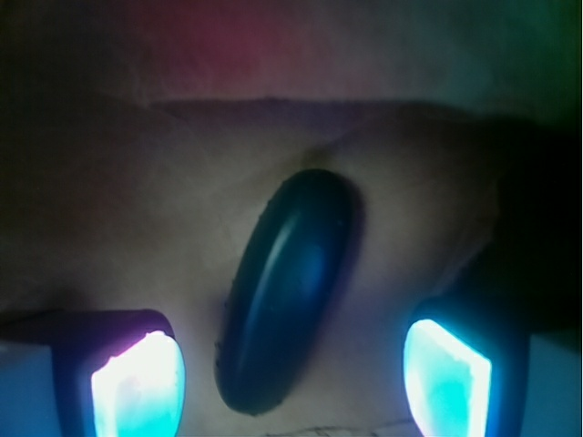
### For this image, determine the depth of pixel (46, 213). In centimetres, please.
Roughly 9.7 centimetres

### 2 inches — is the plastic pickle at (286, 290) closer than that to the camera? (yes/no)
No

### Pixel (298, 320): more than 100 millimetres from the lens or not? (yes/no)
No

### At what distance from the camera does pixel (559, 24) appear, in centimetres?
Roughly 6.5 centimetres

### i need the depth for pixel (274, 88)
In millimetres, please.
Roughly 81 millimetres

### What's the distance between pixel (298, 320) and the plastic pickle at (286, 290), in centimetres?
Roughly 0.8 centimetres

